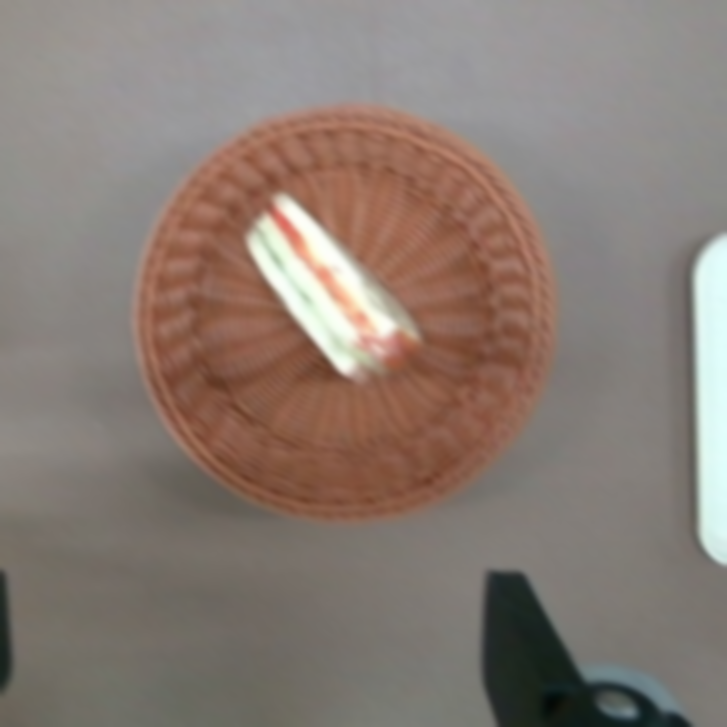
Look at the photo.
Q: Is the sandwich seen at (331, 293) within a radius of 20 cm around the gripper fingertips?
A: no
